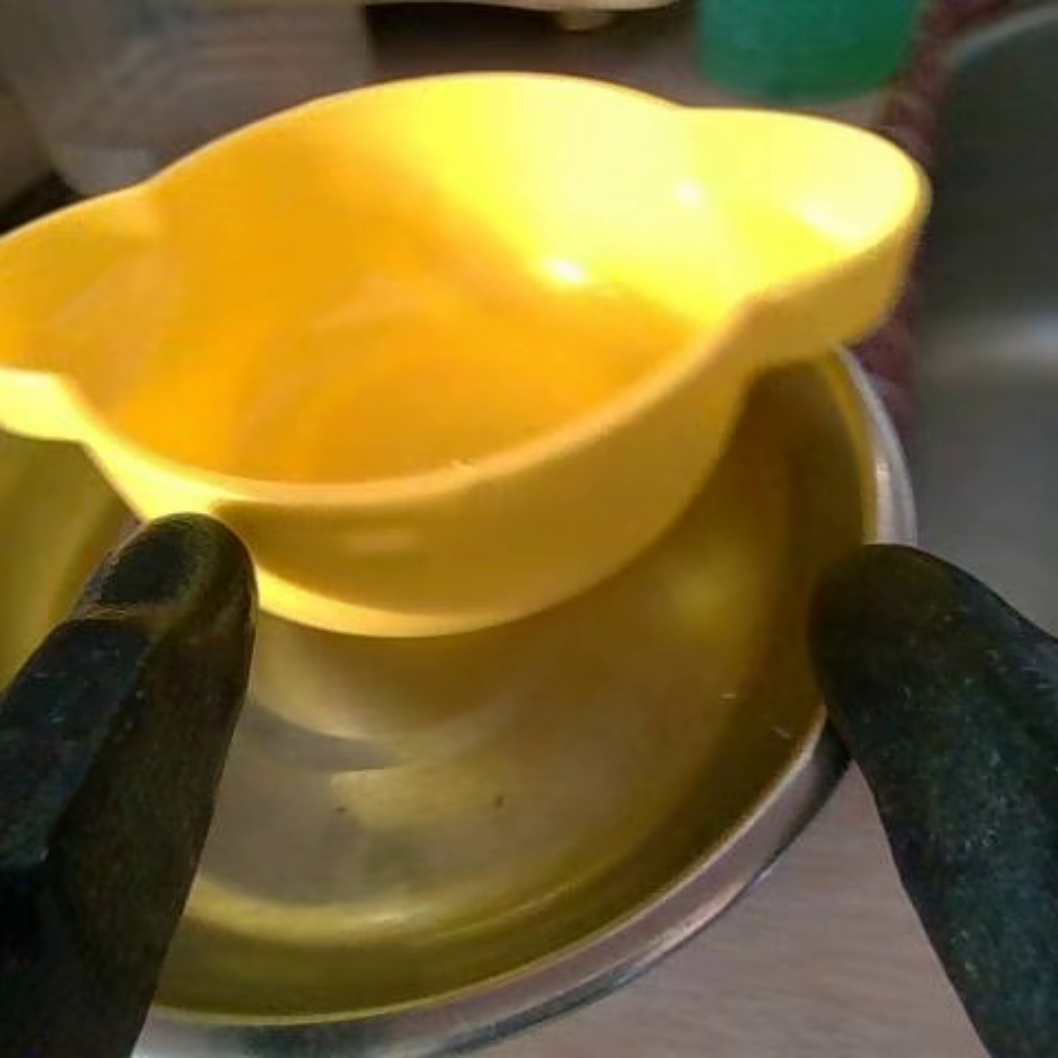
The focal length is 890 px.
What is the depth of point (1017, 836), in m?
0.07
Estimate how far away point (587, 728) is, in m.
0.14
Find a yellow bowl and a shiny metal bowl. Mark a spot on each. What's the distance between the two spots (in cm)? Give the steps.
Yellow bowl: at (435, 331), depth ≈ 17.0 cm
Shiny metal bowl: at (468, 827), depth ≈ 13.2 cm
Offset in the image plane ≈ 8.3 cm
Depth offset = 17.0 - 13.2 = 3.8 cm
Distance = √(offset in the image plane² + depth offset²) = √(8.3² + 3.8²) = 9.1 cm
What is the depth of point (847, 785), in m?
0.12
